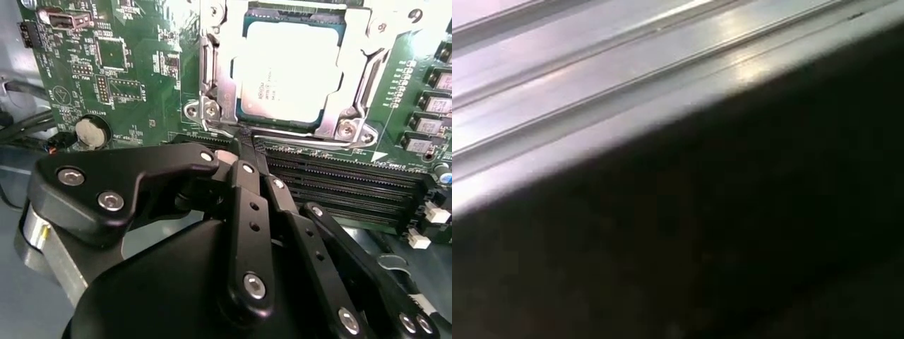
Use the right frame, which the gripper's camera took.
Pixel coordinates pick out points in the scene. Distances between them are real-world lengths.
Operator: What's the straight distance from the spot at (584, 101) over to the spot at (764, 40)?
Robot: 6.9 cm
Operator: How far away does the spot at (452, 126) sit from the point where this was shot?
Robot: 19.2 cm
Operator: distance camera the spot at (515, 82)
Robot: 19.7 cm
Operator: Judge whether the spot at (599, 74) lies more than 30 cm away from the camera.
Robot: nope
